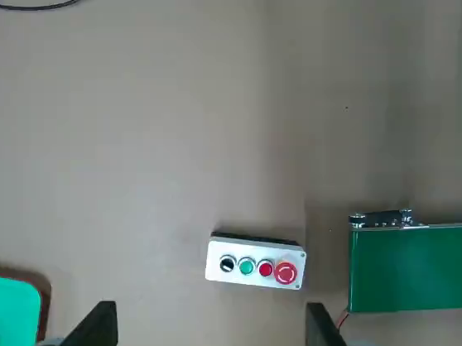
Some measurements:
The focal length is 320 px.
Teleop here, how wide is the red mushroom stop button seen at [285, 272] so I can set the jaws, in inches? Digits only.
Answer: 1.5
